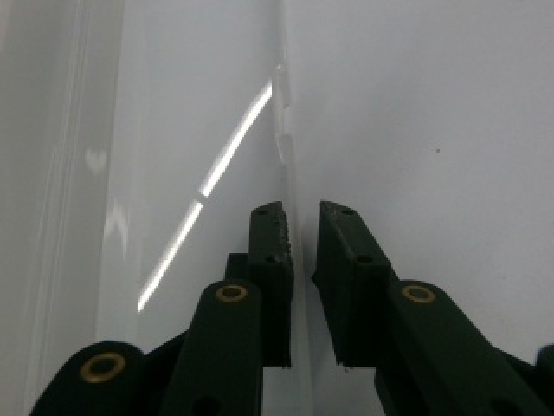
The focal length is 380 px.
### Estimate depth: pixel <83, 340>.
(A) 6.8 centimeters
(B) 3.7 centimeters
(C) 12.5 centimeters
(C)

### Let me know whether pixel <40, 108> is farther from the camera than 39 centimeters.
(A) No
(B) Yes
(A)

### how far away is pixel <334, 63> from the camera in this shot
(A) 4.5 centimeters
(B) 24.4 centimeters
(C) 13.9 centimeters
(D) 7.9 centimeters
(C)

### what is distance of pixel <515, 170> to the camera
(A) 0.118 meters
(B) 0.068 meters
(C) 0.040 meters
(A)

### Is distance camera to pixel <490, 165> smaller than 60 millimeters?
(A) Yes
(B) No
(B)

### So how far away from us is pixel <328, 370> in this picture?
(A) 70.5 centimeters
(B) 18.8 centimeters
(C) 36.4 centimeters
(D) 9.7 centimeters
(D)

